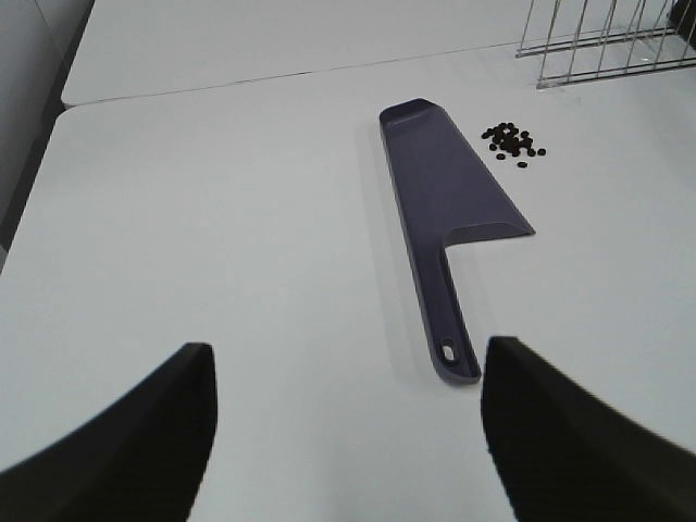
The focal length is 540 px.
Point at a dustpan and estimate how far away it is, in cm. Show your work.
Pixel: (435, 197)
Edge pixels: (407, 249), (527, 223)
Span in pixels = sqrt((527 - 407)^2 + (249 - 223)^2) = 123 px
Physical span ≈ 11.4 cm
Depth = focal length * physical span / span in pixels = 540 * 11.4 / 123 = 50.0 cm
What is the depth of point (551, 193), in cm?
51.5
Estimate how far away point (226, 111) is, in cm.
63.5
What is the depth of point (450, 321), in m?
0.42
